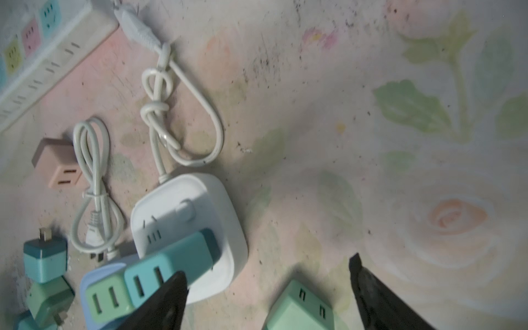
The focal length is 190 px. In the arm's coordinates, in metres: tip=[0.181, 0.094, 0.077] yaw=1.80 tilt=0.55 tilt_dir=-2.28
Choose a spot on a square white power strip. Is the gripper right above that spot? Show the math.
Square white power strip: at (187, 205)
Where the gripper would land: (295, 231)
Offset right in the picture ~ -0.085 m
Offset up in the picture ~ 0.021 m
Picture right, in the arm's axes = (cos(yaw), sin(yaw)) = (cos(1.80), sin(1.80)) = (-0.227, 0.974)
Picture up, in the arm's axes = (-sin(yaw), cos(yaw)) = (-0.974, -0.227)
Move = offset right * picture right + offset up * picture up = -0.085 * (-0.227, 0.974) + 0.021 * (-0.974, -0.227) = (-0.001, -0.088) m
Goal = tip + move = (0.181, 0.094) + (-0.001, -0.088) = (0.180, 0.006) m
Length of the move = sqrt((-0.001)**2 + (-0.088)**2) = 0.088 m
Lined up (within 0.02 m)? 0.088 >= 0.02, so no
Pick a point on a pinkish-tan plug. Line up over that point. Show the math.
Pinkish-tan plug: at (54, 161)
Where the gripper would land: (295, 231)
Offset right in the picture ~ -0.298 m
Offset up in the picture ~ 0.056 m
Picture right, in the arm's axes = (cos(yaw), sin(yaw)) = (cos(1.80), sin(1.80)) = (-0.227, 0.974)
Picture up, in the arm's axes = (-sin(yaw), cos(yaw)) = (-0.974, -0.227)
Move = offset right * picture right + offset up * picture up = -0.298 * (-0.227, 0.974) + 0.056 * (-0.974, -0.227) = (0.013, -0.303) m
Goal = tip + move = (0.181, 0.094) + (0.013, -0.303) = (0.194, -0.209) m
Length of the move = sqrt(0.013**2 + (-0.303)**2) = 0.303 m
Lined up to begin with (within 0.02 m)? 0.303 >= 0.02, so no
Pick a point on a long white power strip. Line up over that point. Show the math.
Long white power strip: at (52, 31)
Where the gripper would land: (295, 231)
Offset right in the picture ~ -0.275 m
Offset up in the picture ~ 0.195 m
Picture right, in the arm's axes = (cos(yaw), sin(yaw)) = (cos(1.80), sin(1.80)) = (-0.227, 0.974)
Picture up, in the arm's axes = (-sin(yaw), cos(yaw)) = (-0.974, -0.227)
Move = offset right * picture right + offset up * picture up = -0.275 * (-0.227, 0.974) + 0.195 * (-0.974, -0.227) = (-0.128, -0.312) m
Goal = tip + move = (0.181, 0.094) + (-0.128, -0.312) = (0.053, -0.218) m
Length of the move = sqrt((-0.128)**2 + (-0.312)**2) = 0.337 m
Lined up to begin with (within 0.02 m)? 0.337 >= 0.02, so no
